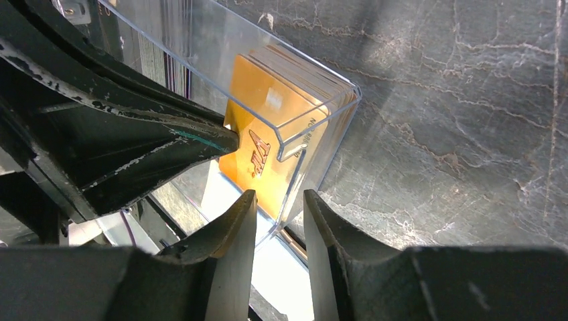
> From where this photo was taken, how far away is pixel (201, 12)? A rough figure will do. Reply in plain English.
Looks like 8 inches.
> How far is pixel (53, 25) from me, looking through this camera? A rough figure will do. Reply in plain English.
Its depth is about 4 inches.
> Distance of pixel (173, 120) from the lens? A rough figure will do. Reply in plain English.
Maybe 5 inches.
> From where this photo was taken, how far away is pixel (143, 184)? A rough figure will do. Reply in plain English.
Around 6 inches.
